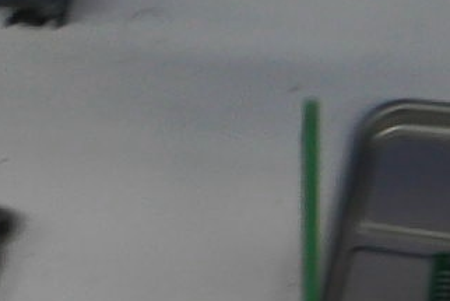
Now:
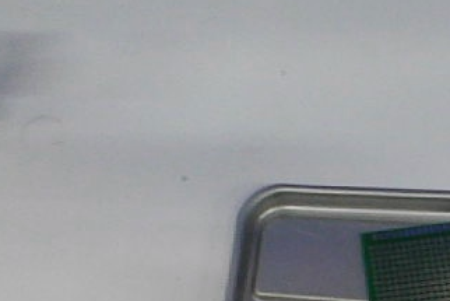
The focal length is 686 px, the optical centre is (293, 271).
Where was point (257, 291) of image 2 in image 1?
[363, 222]
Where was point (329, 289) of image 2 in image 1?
[441, 224]
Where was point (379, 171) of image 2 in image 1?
out of view
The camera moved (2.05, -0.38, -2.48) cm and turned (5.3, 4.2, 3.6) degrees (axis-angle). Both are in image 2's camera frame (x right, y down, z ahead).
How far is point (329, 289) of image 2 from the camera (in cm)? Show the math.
Same point in image 1: (441, 224)
Lens distortion: small
With the camera's turn undone = (441, 224) rotated by (-5.3, -4.2, -3.6) degrees = (388, 280)
Disparity in x = 388 − 329 = 59 px
Pixels from centre = 388 − 293 = 95 px
Depth = (focal length × move right − pixels from centre × move ahead) ÷ disparity = (686 × 2.05 − 95 × (-2.48)) ÷ 59 = (1406.3 − (-235.6)) ÷ 59 = 1641.9 ÷ 59 = 27.8 cm
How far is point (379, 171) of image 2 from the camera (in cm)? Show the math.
Same point in image 1: out of view, so can't triangulate
Estimated depth ≈ 29.8 cm
